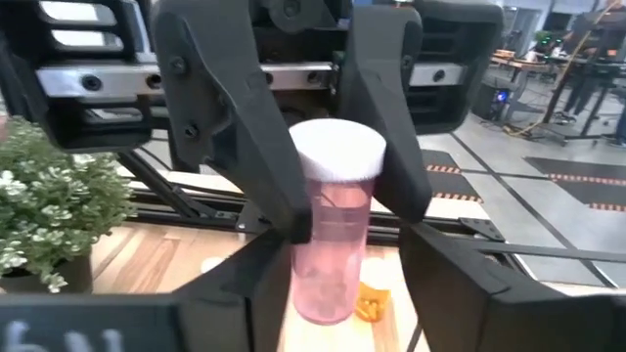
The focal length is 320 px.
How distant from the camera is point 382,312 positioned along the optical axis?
39.3cm

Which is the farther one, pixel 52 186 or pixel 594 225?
pixel 594 225

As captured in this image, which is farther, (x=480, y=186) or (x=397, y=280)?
(x=480, y=186)

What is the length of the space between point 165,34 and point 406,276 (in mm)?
101

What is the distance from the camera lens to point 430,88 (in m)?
0.160

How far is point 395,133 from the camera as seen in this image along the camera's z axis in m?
0.088

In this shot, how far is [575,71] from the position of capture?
3747 millimetres

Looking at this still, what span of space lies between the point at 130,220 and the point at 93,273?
0.117 metres

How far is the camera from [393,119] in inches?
3.62

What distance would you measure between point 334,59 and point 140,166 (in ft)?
1.331

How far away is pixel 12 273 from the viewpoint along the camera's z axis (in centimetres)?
30.5

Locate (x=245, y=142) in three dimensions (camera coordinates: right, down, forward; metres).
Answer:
(-0.019, -0.009, 0.086)

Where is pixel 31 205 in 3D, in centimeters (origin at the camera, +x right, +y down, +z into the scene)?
(-24.3, 2.4, 26.6)

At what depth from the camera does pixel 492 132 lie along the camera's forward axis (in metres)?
3.986

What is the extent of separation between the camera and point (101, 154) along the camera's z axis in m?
0.325

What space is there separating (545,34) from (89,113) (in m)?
5.169

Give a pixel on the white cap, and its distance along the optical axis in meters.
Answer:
(337, 152), 0.078 meters

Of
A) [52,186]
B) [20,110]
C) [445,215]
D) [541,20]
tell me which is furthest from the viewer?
[541,20]
